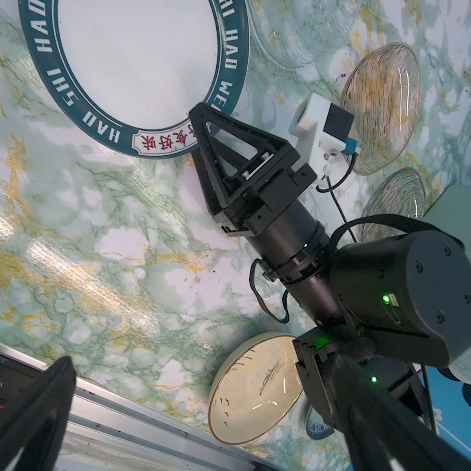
What's the left-right and up-down distance between where the gripper is pointing and the blue-white plate at [129, 61]?
A) 5.9 centimetres to the left / 10.1 centimetres up B) 5.9 centimetres to the right / 10.1 centimetres down C) 5.9 centimetres to the right / 10.1 centimetres up D) 5.9 centimetres to the left / 10.1 centimetres down
A)
The blue-white plate at [129, 61]: how far in front of the fingers, along the direction the hand points?
A) 19.7 centimetres B) 10.9 centimetres C) 35.8 centimetres D) 64.9 centimetres
A)
